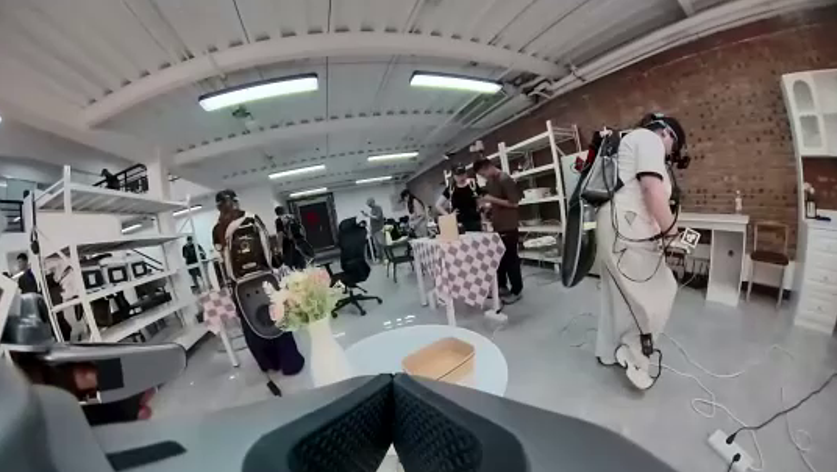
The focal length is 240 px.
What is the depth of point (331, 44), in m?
1.616
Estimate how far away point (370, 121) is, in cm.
362.1
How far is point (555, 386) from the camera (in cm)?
107.5
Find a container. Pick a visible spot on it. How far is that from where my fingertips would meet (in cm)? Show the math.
Where the fingertips would meet: at (377, 371), depth ≈ 10.7 cm
Container: at (439, 357), depth ≈ 56.7 cm
Forward = object depth - fingertip depth = 56.7 - 10.7 = 46.0 cm
Right of the fingertips ≈ 12.8 cm
Down from the fingertips ≈ 19.3 cm
Distance = sqrt(forward^2 + right^2 + down^2) = sqrt(46.0^2 + 12.8^2 + 19.3^2) = 51.5 cm
